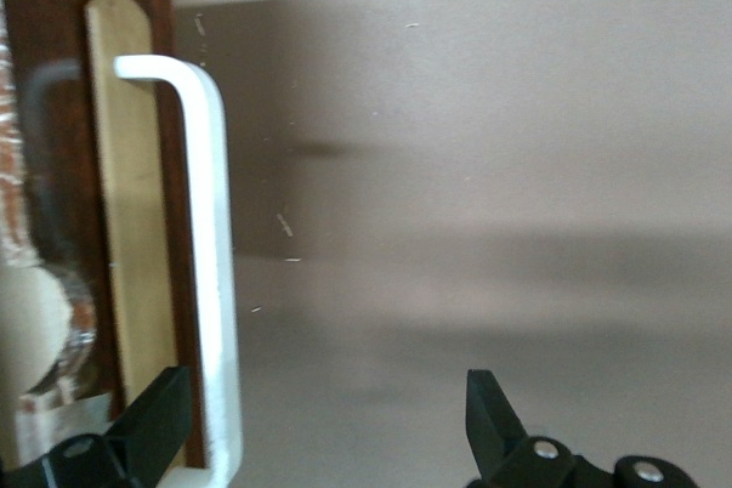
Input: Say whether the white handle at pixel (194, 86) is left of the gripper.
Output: yes
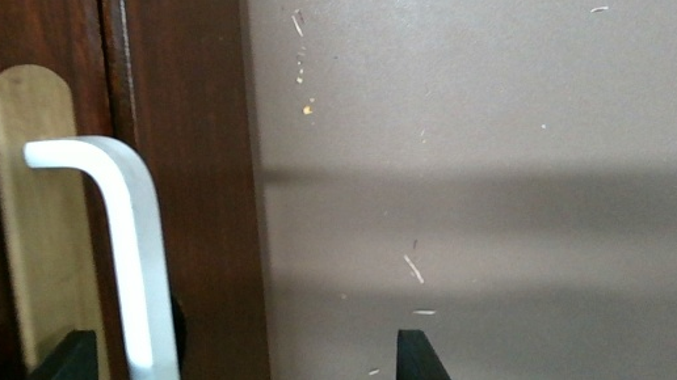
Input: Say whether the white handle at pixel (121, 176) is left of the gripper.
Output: yes
